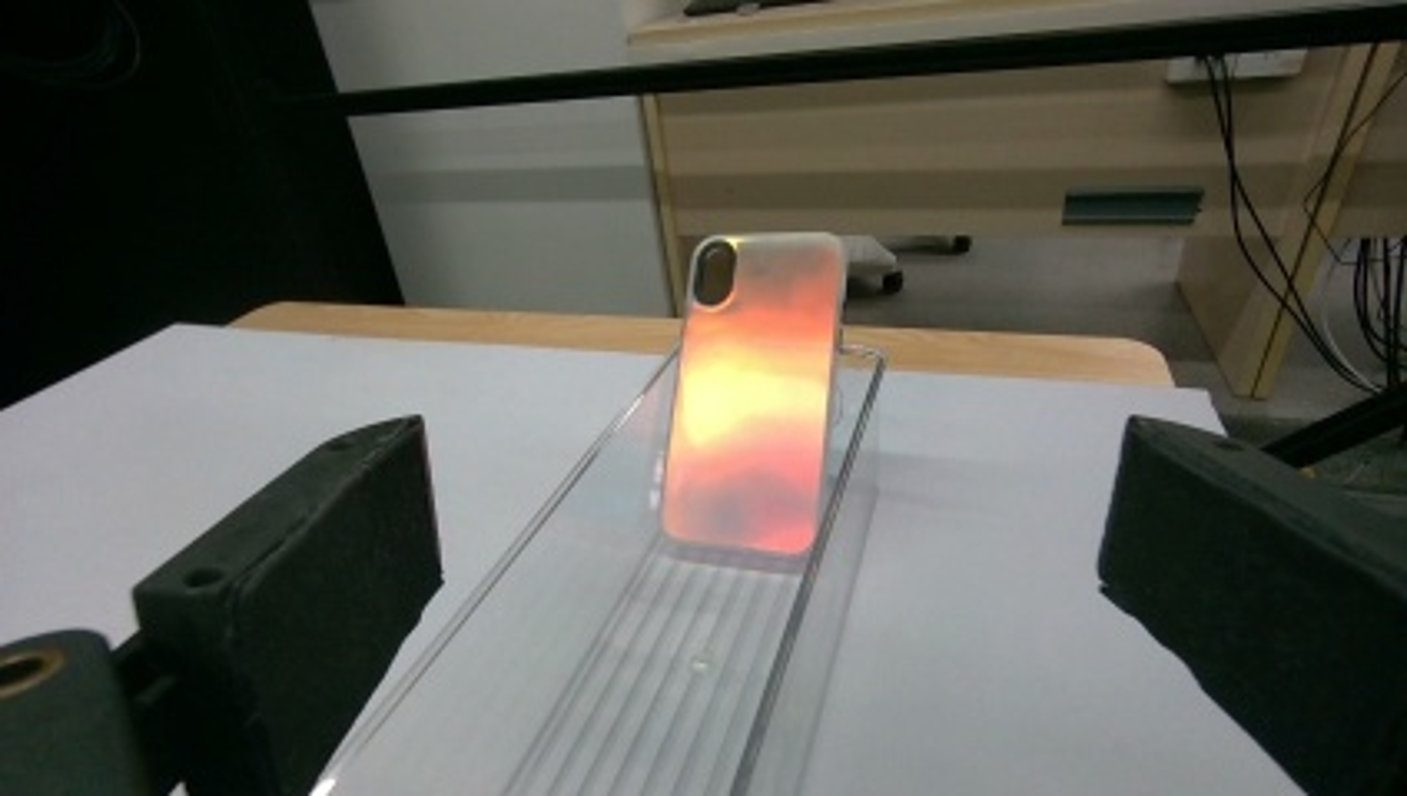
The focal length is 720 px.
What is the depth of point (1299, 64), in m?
1.064
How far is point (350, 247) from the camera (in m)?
1.581
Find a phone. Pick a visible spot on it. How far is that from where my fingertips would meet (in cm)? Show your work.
Where the fingertips would meet: pixel (758, 438), depth: about 11.2 cm
Phone: pixel (748, 422), depth: about 32.4 cm
Ahead = object depth - fingertip depth = 32.4 - 11.2 = 21.2 cm
Right of the fingertips: about 1.2 cm
Down from the fingertips: about 0.5 cm
Total distance = sqrt(ahead^2 + right^2 + down^2) = sqrt(21.2^2 + 1.2^2 + 0.5^2) = 21.2 cm
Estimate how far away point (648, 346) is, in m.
0.554
